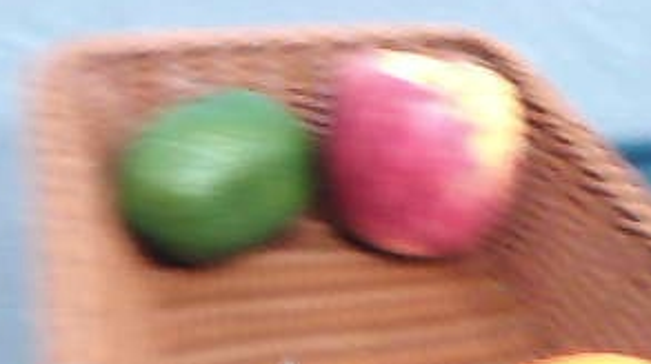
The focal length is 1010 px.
Left/right direction to push the apple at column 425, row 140 to the avocado: left.
If the robot picked up the apple, it would carry it to the basket at column 167, row 356 by moving it to the left in the frame.
For the basket at column 167, row 356 versus the apple in the camera frame, the vertical direction is down.
The answer for where the basket at column 167, row 356 is vertically in the image relative to the avocado is down.
